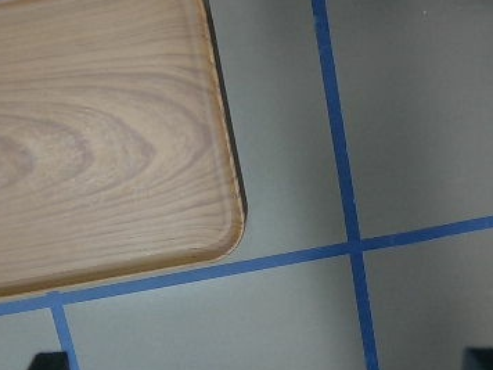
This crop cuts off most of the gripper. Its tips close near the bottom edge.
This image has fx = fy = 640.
Along the gripper's pointing direction, how far is the fingertip plane from the tray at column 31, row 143? Tell me briefly. I'd say 32.3 centimetres.
What's the planar correction from the current tool axis to the tray? Tell me briefly. You'd go 14.8 centimetres left and 1.7 centimetres up.
